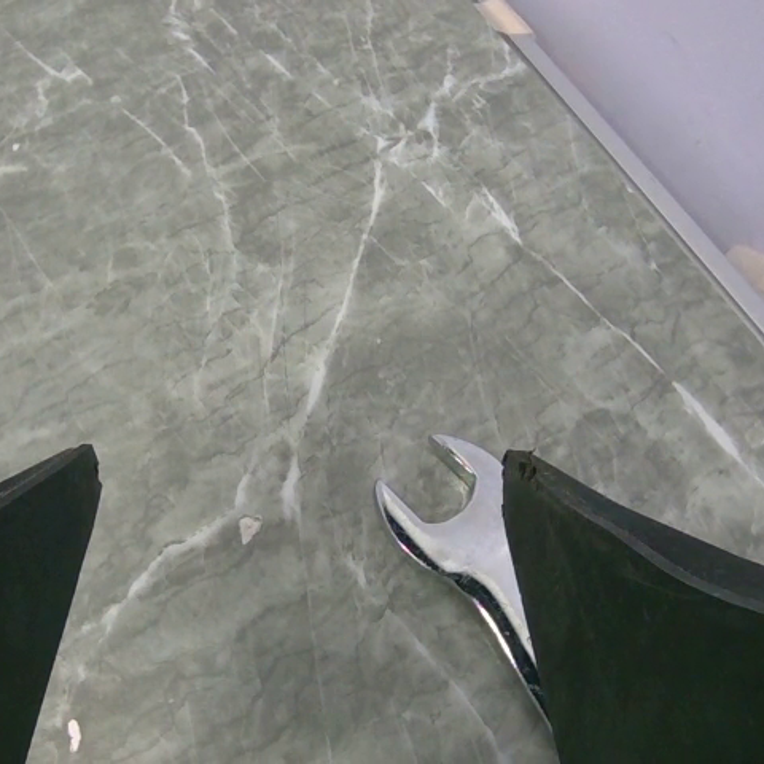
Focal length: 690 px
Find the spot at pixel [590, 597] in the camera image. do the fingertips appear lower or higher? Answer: Higher.
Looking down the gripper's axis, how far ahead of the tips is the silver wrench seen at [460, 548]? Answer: 1.2 cm.
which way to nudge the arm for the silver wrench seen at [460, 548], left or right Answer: Right.
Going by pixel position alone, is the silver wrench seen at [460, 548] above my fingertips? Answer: No.
